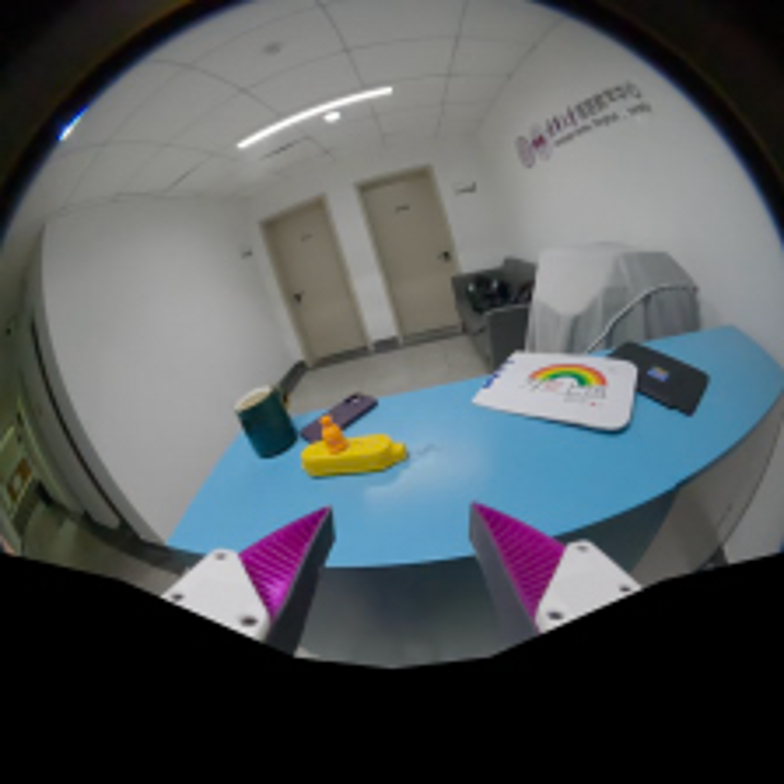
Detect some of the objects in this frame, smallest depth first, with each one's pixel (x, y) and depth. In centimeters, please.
orange toy figure: [334, 442]; 45.3 cm
yellow plastic bottle: [330, 456]; 45.5 cm
white rainbow notebook: [544, 386]; 50.4 cm
dark green mug: [264, 414]; 53.3 cm
purple smartphone: [351, 407]; 63.1 cm
gray fabric cover: [579, 288]; 80.2 cm
dark gray sofa: [498, 334]; 175.8 cm
black bag: [484, 292]; 260.4 cm
beige door: [407, 225]; 322.0 cm
beige door: [302, 243]; 337.6 cm

